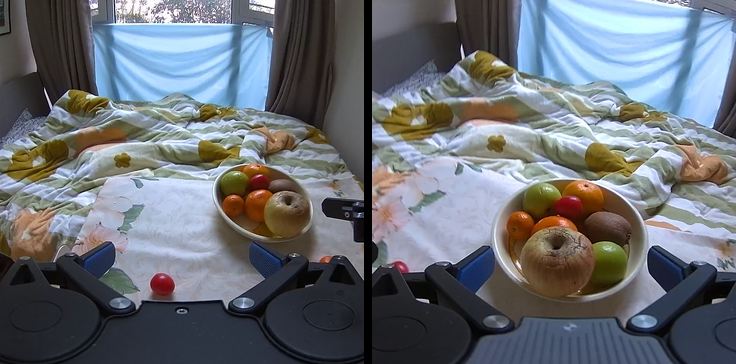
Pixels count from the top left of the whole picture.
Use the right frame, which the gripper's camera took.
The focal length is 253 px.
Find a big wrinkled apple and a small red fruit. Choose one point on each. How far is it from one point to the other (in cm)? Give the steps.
Big wrinkled apple: pixel (557, 262), depth ≈ 20.8 cm
Small red fruit: pixel (568, 207), depth ≈ 30.6 cm
Gap across the image ≈ 4.1 cm
Depth gap = 30.6 - 20.8 = 9.8 cm
Straight-line distance = sqrt(gap across the image^2 + depth gap^2) = sqrt(4.1^2 + 9.8^2) = 10.6 cm
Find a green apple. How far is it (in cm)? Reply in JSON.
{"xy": [608, 262], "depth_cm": 25.5}
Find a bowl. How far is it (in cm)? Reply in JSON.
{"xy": [638, 238], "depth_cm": 30.8}
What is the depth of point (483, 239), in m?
0.321
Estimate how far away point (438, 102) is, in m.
0.906
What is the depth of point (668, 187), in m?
0.694
